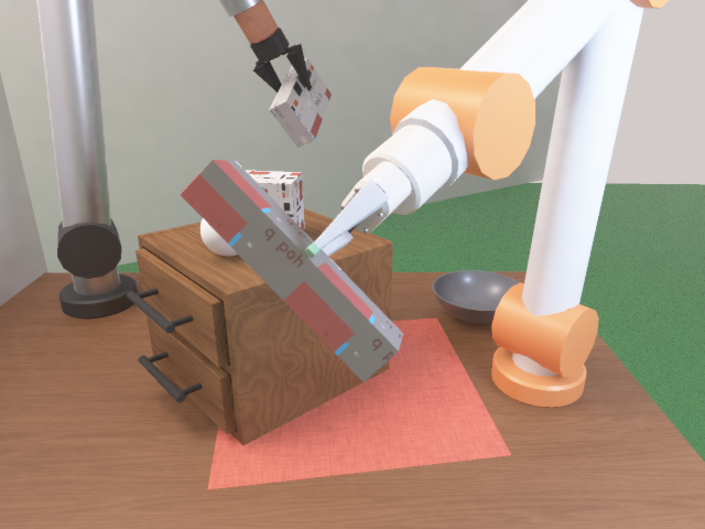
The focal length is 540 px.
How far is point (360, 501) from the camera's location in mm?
587

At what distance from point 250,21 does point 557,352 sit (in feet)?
2.424

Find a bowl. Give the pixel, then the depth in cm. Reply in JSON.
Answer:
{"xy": [472, 294], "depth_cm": 103.6}

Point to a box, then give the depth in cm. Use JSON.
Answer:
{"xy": [293, 267], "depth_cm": 40.7}

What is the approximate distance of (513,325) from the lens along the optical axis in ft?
2.410

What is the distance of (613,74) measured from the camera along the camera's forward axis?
0.601 m

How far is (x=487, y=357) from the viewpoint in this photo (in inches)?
33.43

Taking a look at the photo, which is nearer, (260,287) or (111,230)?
(260,287)

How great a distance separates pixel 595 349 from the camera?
866mm

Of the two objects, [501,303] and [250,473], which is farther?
[501,303]

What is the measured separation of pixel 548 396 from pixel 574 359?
62 mm

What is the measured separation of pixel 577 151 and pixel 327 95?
0.625 meters

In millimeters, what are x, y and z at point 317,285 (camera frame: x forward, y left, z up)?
(406, 26, -16)

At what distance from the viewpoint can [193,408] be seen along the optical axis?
0.744 metres

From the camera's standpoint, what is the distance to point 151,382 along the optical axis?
2.623 ft

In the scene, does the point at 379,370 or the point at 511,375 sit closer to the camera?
the point at 511,375

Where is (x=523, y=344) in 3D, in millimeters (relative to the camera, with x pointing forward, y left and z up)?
(727, -237, -111)

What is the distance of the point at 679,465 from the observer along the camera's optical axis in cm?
62.3

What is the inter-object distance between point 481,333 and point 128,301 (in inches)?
25.24
